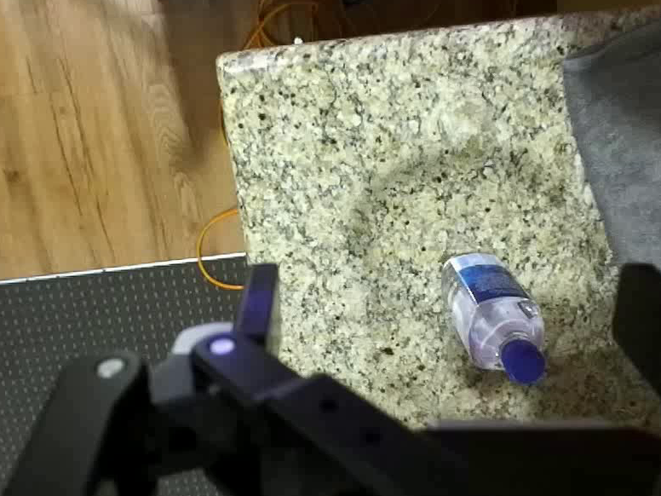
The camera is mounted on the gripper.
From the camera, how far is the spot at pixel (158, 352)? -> The camera is 167.3 centimeters from the spot at pixel (158, 352).
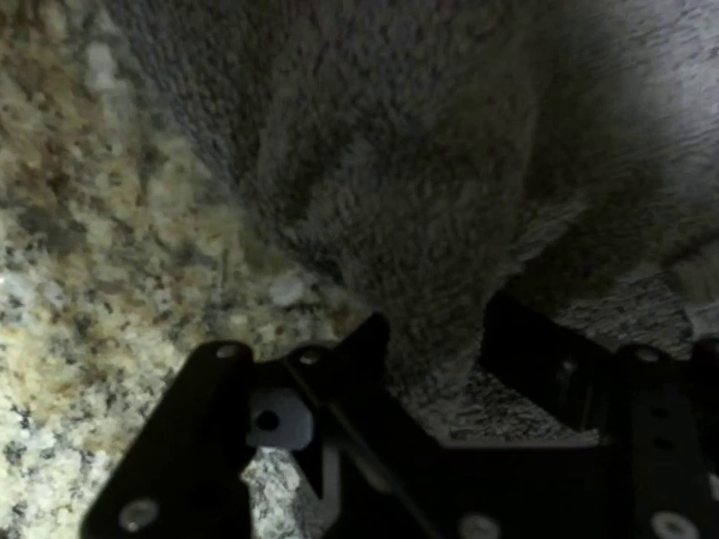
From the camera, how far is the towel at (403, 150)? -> The camera is 13.2 centimeters from the towel at (403, 150).
